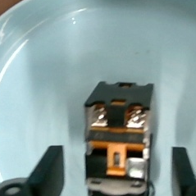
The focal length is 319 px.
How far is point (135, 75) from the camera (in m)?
0.165
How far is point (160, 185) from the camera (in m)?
0.177
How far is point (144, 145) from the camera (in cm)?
13.3
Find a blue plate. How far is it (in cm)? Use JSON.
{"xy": [35, 75], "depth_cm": 16.8}
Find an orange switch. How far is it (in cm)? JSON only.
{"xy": [118, 128], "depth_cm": 13.5}
